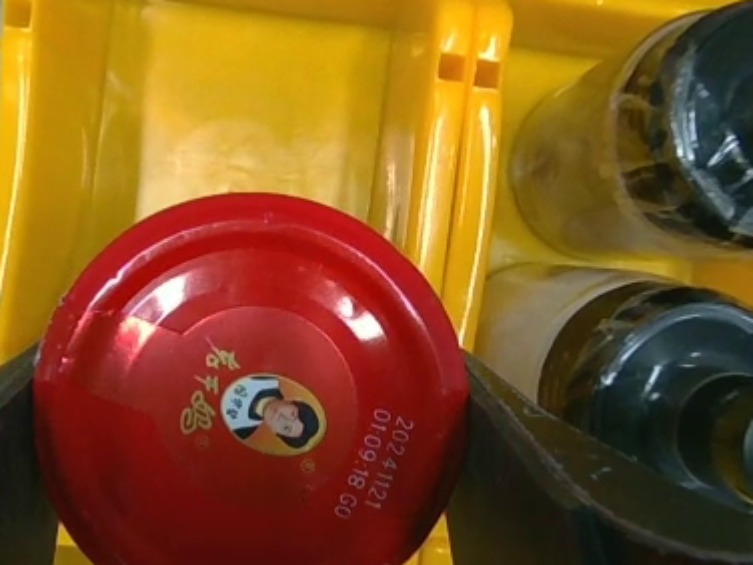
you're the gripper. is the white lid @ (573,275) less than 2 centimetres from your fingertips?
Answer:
I can't find the white lid in this picture.
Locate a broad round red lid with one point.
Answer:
(249,405)
